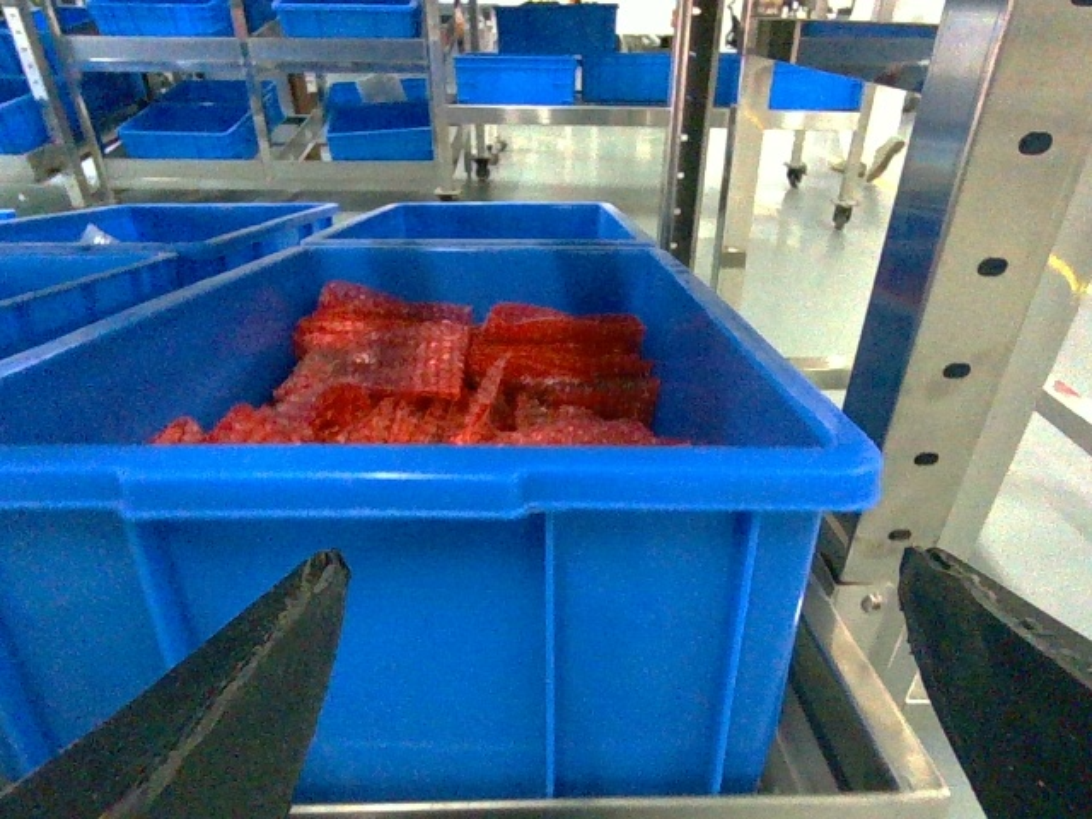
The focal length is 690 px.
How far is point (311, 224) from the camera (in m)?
0.945
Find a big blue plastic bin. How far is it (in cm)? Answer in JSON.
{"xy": [570, 615], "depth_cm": 23.2}
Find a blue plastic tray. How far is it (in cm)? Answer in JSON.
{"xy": [558, 222], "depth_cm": 106.5}
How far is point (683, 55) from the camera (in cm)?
81.2
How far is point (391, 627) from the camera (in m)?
0.231
